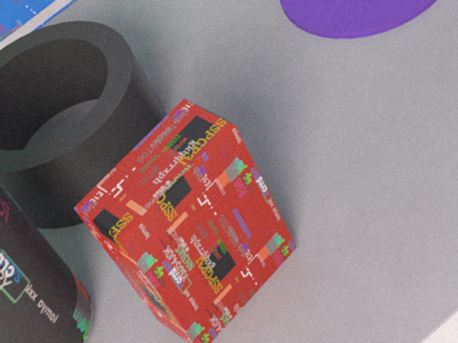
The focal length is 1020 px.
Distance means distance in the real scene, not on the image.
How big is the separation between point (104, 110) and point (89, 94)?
8.3 cm

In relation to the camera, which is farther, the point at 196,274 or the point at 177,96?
the point at 177,96

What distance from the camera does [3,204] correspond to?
0.415 m

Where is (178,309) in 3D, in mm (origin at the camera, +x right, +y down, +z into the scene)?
(-21, 57, 422)

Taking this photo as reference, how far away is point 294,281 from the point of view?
453 millimetres

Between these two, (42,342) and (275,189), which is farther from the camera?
(275,189)

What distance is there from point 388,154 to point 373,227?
4.2cm

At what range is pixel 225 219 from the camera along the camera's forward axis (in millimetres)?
420

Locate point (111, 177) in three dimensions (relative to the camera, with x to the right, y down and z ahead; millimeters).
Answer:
(-47, 2, 405)

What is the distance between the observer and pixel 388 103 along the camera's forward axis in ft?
1.643

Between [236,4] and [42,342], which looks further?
[236,4]

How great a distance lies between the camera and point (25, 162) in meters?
0.489

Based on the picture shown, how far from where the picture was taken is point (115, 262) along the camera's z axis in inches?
16.86

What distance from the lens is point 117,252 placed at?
1.333 ft

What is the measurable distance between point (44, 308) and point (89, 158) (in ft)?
0.280

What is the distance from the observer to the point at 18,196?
1.659 ft

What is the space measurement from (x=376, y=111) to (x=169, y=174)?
145 mm

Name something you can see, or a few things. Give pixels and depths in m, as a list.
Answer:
- box (189, 222): 0.406 m
